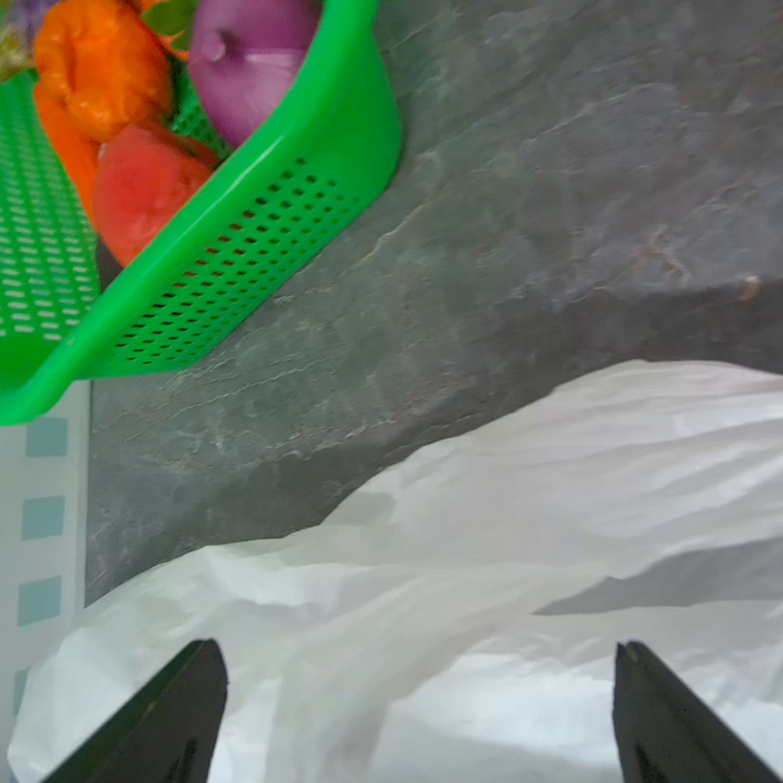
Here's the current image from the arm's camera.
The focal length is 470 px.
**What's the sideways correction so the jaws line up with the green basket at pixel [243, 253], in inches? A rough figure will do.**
Maybe 3 in left.

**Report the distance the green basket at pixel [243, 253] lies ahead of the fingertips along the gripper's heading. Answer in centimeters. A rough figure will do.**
The green basket at pixel [243, 253] is 15 cm ahead.

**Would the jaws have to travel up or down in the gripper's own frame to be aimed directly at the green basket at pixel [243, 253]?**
To aim directly at the green basket at pixel [243, 253], the end effector must shift, in its own frame, up.

